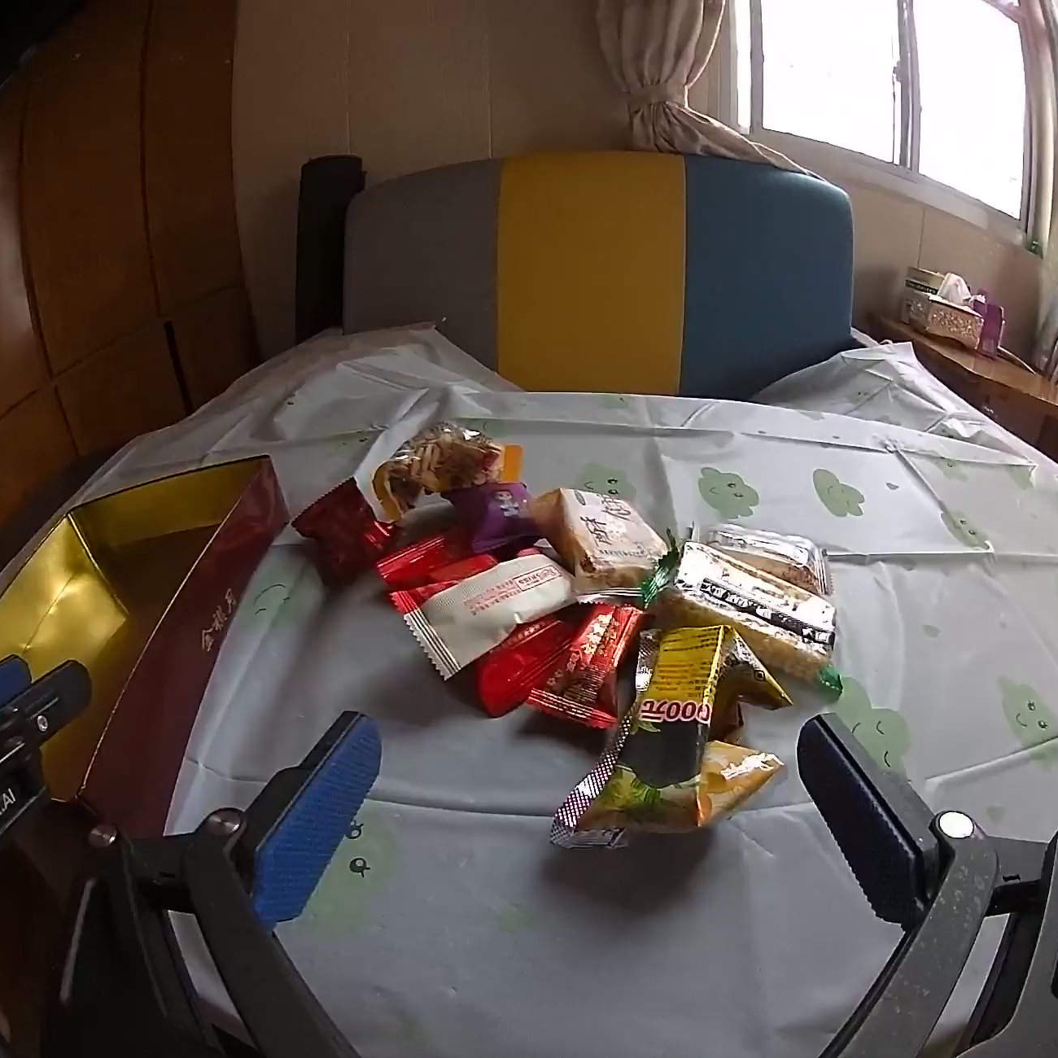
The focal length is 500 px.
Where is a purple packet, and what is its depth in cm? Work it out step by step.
Pixel: (494, 512)
Endpoints: (461, 523), (528, 507)
Apparent span = sqrt((528 - 461)^2 + (523 - 507)^2) = 69 px
Physical span ≈ 3.7 cm
Depth = focal length * physical span / apparent span = 500 * 3.7 / 69 = 26.8 cm
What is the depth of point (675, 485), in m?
0.312
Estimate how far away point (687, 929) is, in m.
0.134
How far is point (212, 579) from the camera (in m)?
0.225
